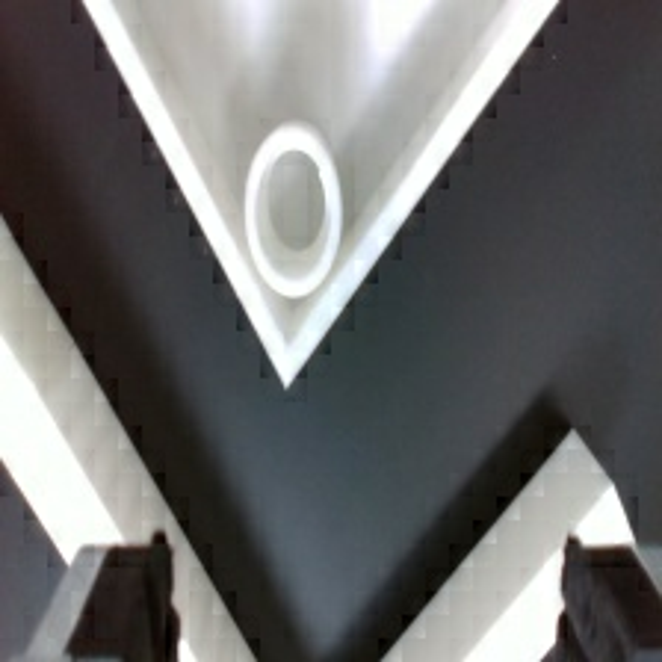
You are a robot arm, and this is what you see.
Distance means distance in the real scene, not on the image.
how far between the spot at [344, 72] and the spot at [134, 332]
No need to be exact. 97 mm.
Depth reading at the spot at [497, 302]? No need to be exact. 188 mm.
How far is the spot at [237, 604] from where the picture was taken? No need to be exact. 202 mm.
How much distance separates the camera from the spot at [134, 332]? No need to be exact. 180 mm.
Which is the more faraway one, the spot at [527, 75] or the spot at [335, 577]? The spot at [335, 577].
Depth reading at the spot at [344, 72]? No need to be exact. 169 mm.
